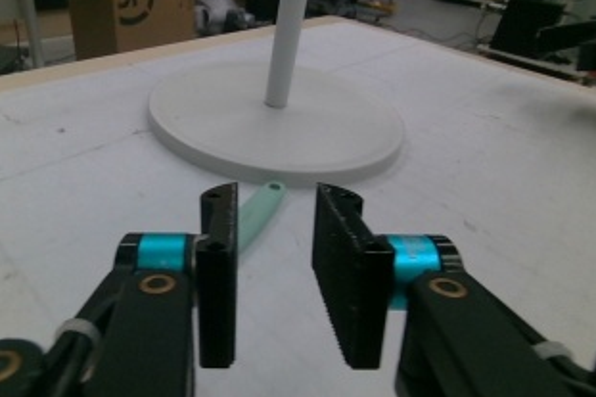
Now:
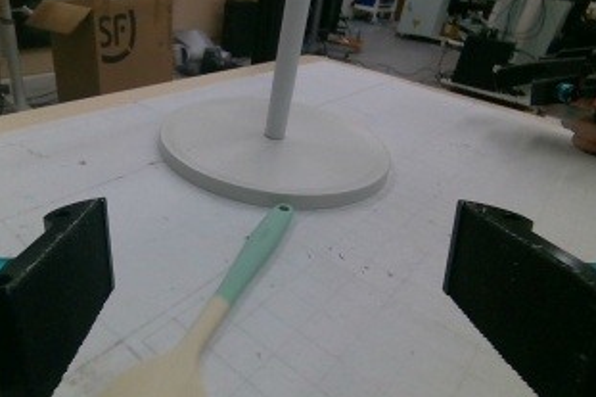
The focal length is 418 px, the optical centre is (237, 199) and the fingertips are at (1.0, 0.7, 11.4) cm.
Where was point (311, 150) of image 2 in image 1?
[314, 121]
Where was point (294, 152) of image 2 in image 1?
[294, 123]
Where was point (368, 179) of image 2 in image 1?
[376, 155]
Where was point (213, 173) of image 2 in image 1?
[200, 145]
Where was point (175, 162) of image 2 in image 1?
[160, 131]
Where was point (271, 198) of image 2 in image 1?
[262, 174]
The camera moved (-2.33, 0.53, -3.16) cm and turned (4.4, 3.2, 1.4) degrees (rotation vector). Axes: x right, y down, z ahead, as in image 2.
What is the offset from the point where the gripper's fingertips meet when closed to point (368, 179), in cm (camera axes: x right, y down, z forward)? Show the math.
Match in image 1: (376, 155)
Lens distortion: small
Without the rotation = (376, 155) rotated by (-4.4, -3.2, -1.4) degrees = (349, 185)
Disparity in x = 349 − 368 = -19 px
Pixels from centre = 349 − 237 = 112 px
Depth = (focal length × move right − pixels from centre × move ahead) / disparity = (418 × (-2.33) − 112 × (-3.16)) / (-19) = (-973.94 − (-353.92)) / (-19) = -620.02 / (-19) = 32.6 cm
Right of the camera = (x − centre x) × depth / focal length = (368 − 237) × 32.6 / 418 = 10.2 cm
Down from the camera = (y − centre y) × depth / focal length = (179 − 199) × 32.6 / 418 = -1.6 cm
Offset = (right, down, depth) − fingertips = (10.2, -1.6, 32.6) − (1.0, 0.7, 11.4) = (9.2, -2.3, 21.2) cm
Between the fingers? no
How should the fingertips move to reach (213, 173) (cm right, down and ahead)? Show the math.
Match in image 1: (200, 145)
Lens distortion: small
Without the rotation = (200, 145) rotated by (-4.4, -3.2, -1.4) degrees = (176, 178)
Disparity in x = 176 − 213 = -37 px
Pixels from centre = 176 − 237 = -61 px
Depth = (focal length × move right − pixels from centre × move ahead) / disparity = (418 × (-2.33) − (-61) × (-3.16)) / (-37) = (-973.94 − 192.76) / (-37) = -1166.7 / (-37) = 31.5 cm
Right of the camera = (x − centre x) × depth / focal length = (213 − 237) × 31.5 / 418 = -1.8 cm
Down from the camera = (y − centre y) × depth / focal length = (173 − 199) × 31.5 / 418 = -2.0 cm
Offset = (right, down, depth) − fingertips = (-1.8, -2.0, 31.5) − (1.0, 0.7, 11.4) = (-2.8, -2.7, 20.1) cm
Between the fingers? no
